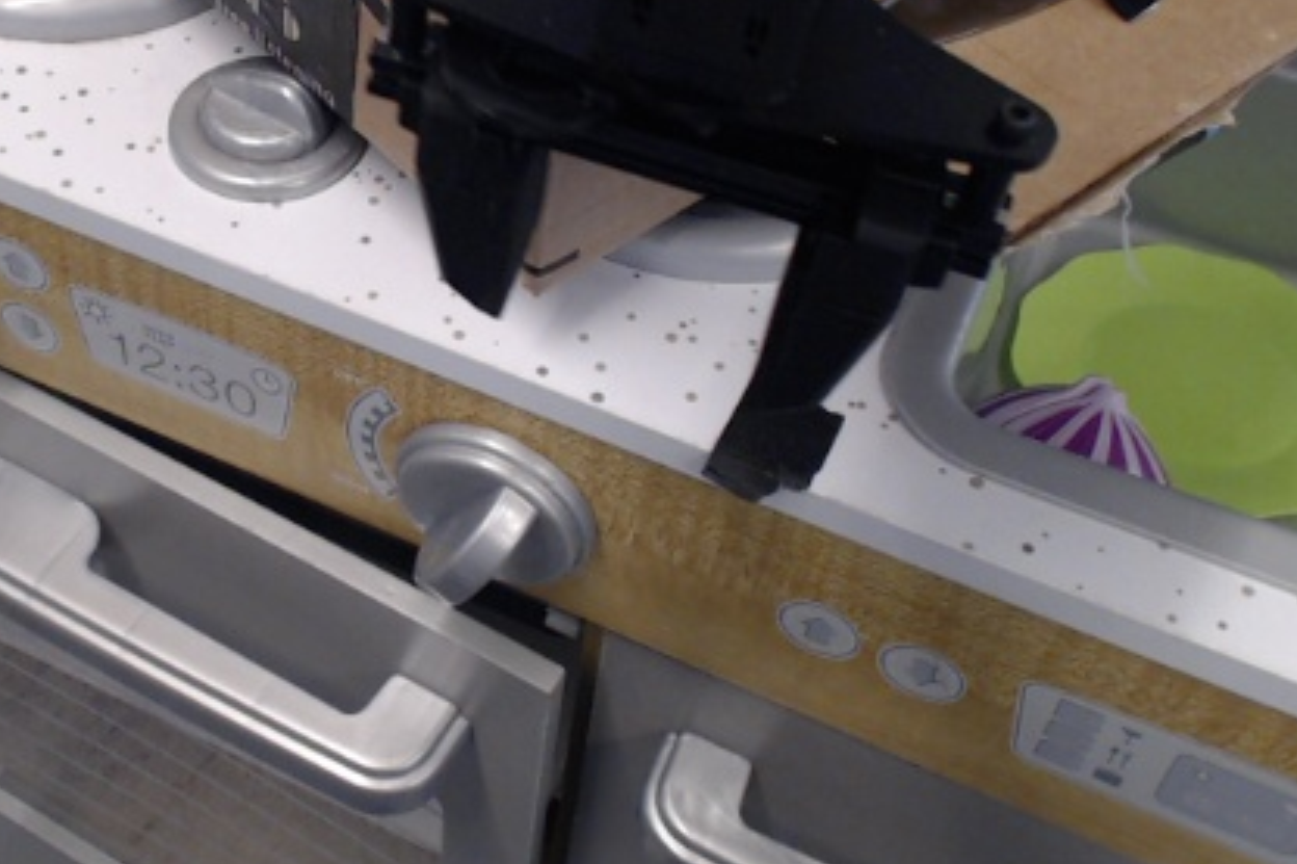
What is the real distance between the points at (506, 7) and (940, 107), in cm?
6.4
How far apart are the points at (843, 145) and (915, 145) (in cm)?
2.3
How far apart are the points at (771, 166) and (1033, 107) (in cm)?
3.9
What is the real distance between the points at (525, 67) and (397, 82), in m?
0.021
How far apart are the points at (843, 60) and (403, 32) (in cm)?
6.7
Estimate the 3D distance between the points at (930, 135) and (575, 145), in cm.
5.6
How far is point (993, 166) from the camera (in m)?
0.268
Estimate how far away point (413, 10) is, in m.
0.292
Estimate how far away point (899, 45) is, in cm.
27.9
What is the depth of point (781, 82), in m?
0.265
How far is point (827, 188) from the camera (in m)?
0.285
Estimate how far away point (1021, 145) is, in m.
0.267
